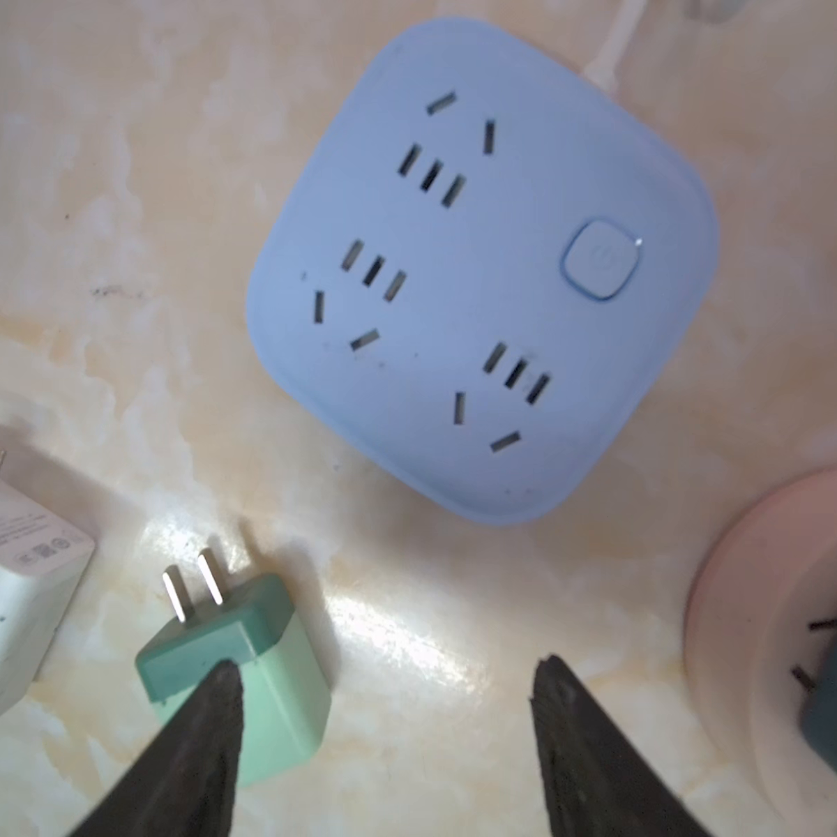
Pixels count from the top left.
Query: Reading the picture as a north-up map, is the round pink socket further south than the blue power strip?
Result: yes
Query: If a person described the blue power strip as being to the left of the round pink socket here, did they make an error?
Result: no
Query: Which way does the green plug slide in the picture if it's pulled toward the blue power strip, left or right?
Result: right
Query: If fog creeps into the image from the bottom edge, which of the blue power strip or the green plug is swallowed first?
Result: the green plug
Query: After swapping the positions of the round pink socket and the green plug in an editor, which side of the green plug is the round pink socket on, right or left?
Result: left
